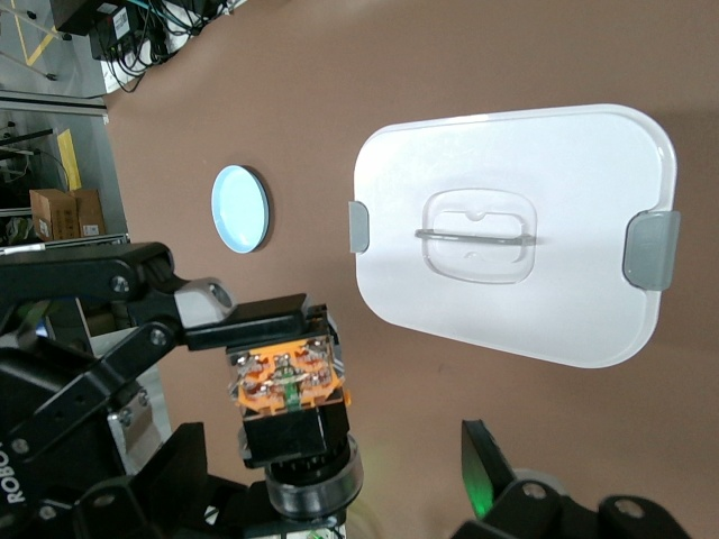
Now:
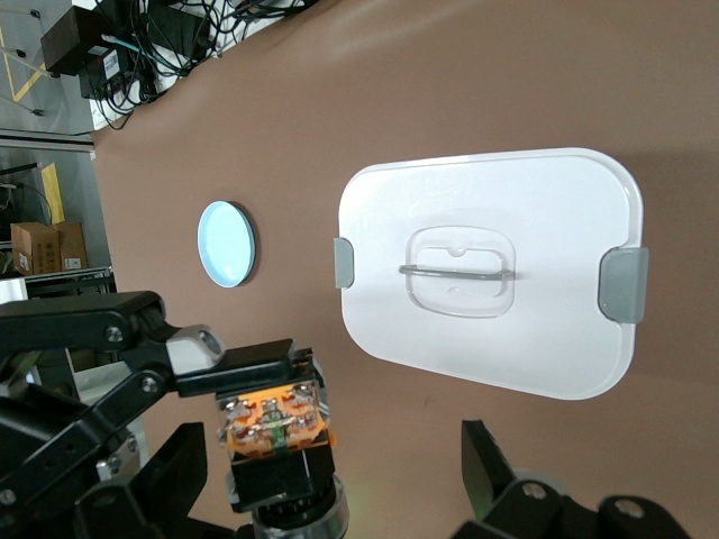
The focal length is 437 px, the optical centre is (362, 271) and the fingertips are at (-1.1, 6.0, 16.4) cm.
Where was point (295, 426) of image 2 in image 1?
[309, 383]
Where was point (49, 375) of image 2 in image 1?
[66, 334]
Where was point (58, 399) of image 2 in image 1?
[69, 352]
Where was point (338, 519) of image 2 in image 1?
[352, 478]
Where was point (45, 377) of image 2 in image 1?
[61, 335]
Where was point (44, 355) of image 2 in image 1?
[52, 306]
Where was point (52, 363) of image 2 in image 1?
[69, 324]
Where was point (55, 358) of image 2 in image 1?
[72, 318]
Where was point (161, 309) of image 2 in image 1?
[169, 261]
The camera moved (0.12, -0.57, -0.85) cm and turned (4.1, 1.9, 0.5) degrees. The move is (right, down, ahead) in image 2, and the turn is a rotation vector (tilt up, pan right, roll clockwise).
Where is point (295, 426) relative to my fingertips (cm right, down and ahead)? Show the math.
Same point in image 1: (309, 383)
Lens distortion: small
Corrected for the turn = (309, 383) rotated by (-4.1, -1.9, -0.5) degrees = (294, 418)
Disparity in y = 418 - 426 = -8 px, too small to triangulate
Depth ≈ 13.4 cm
Right of the camera = (x - centre x) · depth / focal length = (295 - 362) · 13.4 / 437 = -2.1 cm
Down from the camera = (y - centre y) · depth / focal length = (426 - 271) · 13.4 / 437 = 4.8 cm
From the fingertips = (right, down, depth) - fingertips = (-2.1, 4.8, 13.4) - (-1.1, 6.0, 16.4) = (-1.0, -1.2, -3.0) cm
Between the fingers? maybe
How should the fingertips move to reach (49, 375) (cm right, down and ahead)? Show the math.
Same point in image 1: (66, 334)
Lens distortion: small
Corrected for the turn = (66, 334) rotated by (-4.1, -1.9, -0.5) degrees = (41, 371)
Disparity in x = 41 - 49 = -8 px, too small to triangulate
Depth ≈ 21.0 cm
Right of the camera ≈ -15.2 cm
Down from the camera ≈ 5.1 cm
From the fingertips = (right, down, depth) - fingertips = (-15.2, 5.1, 21.0) - (-1.1, 6.0, 16.4) = (-14.1, -0.9, 4.6) cm
Between the fingers? no
